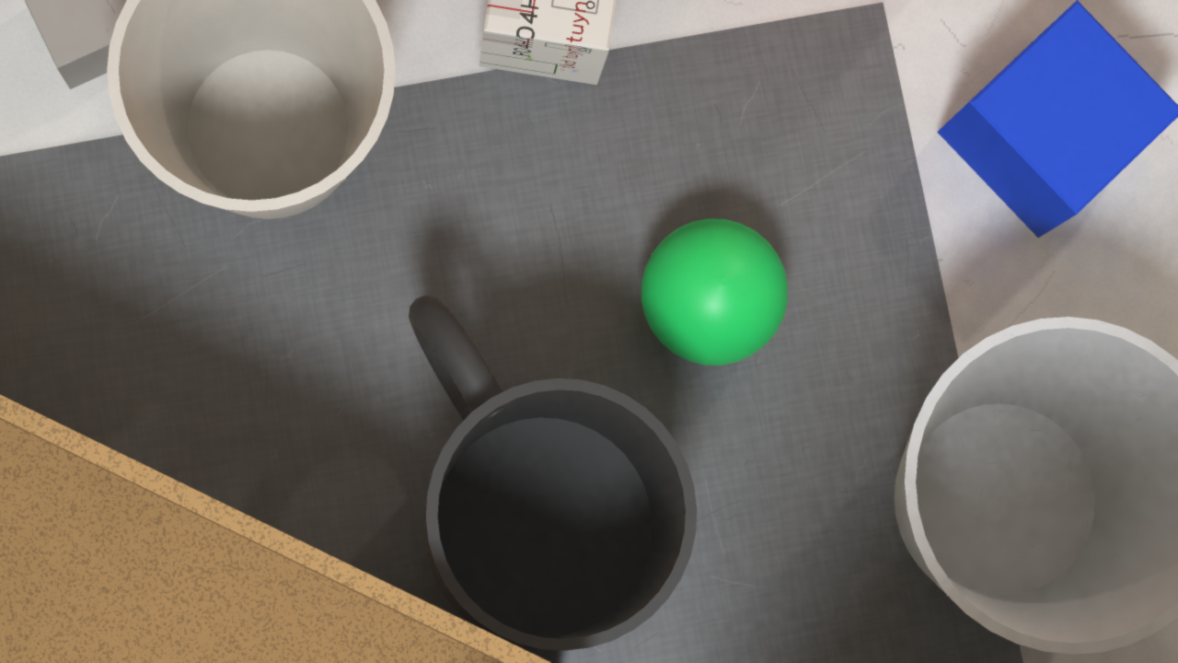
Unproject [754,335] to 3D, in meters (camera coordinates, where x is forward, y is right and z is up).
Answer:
(0.693, 0.047, -0.001)

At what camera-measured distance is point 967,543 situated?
72.1cm

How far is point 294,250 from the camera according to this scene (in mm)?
720

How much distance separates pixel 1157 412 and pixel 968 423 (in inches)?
2.66

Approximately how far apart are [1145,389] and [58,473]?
312 mm

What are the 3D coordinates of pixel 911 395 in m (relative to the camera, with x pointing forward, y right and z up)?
(0.729, 0.097, -0.019)

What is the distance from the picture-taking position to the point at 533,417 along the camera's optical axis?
713 millimetres

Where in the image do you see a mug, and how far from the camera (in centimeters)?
(550, 501), 71.3 centimeters

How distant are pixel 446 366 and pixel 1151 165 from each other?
241 millimetres

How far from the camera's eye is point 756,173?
734mm

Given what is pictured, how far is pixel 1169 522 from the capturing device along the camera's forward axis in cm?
67.8

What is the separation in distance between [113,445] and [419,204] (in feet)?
0.38

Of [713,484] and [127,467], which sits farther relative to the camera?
[713,484]

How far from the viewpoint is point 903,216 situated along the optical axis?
28.96 inches

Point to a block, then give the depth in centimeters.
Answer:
[1060, 121], 69.7 centimeters

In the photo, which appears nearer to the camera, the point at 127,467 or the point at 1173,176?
the point at 127,467

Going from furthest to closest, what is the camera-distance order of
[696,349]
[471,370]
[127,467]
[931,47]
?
1. [931,47]
2. [696,349]
3. [471,370]
4. [127,467]

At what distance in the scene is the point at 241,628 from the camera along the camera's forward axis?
2.306ft

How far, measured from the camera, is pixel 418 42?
732 mm
